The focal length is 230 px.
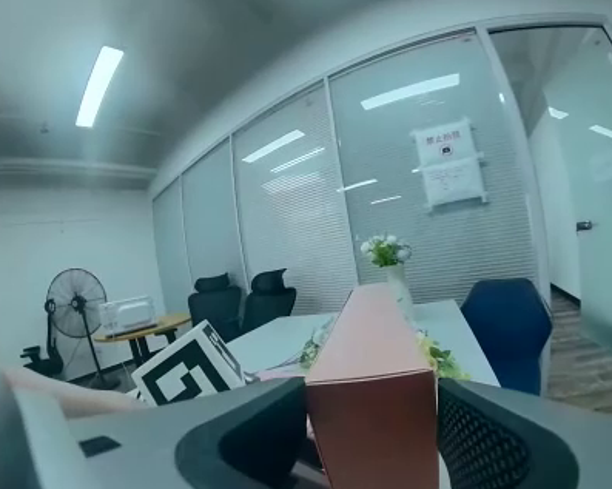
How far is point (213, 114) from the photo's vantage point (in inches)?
98.90

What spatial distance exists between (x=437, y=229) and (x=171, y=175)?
3.396 meters

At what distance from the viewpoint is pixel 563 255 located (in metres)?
1.526

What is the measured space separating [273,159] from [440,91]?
1329mm

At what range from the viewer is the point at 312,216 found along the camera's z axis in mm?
1703

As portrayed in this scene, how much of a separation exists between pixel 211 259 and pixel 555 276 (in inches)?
163.38

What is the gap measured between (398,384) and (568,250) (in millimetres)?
2880

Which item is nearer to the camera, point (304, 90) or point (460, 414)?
point (460, 414)

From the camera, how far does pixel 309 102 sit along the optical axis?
5.610 feet

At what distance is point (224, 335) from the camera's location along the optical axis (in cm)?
174.0

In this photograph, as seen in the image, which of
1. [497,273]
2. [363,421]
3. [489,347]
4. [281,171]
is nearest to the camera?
[363,421]

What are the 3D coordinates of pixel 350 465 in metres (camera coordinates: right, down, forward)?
(0.014, 0.098, 0.077)

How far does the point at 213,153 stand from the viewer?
8.176ft

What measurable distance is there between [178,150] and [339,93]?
248.0 centimetres

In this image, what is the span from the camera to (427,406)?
0.071 m

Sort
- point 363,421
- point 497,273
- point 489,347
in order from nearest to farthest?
point 363,421 < point 489,347 < point 497,273

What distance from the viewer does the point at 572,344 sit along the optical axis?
98.0 cm

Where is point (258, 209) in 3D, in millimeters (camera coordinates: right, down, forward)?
(-412, -303, 2049)

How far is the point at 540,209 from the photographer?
2.679ft

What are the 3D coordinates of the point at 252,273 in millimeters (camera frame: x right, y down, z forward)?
(-489, 258, 2134)

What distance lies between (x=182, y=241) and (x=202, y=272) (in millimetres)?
600

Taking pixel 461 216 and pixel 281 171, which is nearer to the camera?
pixel 461 216
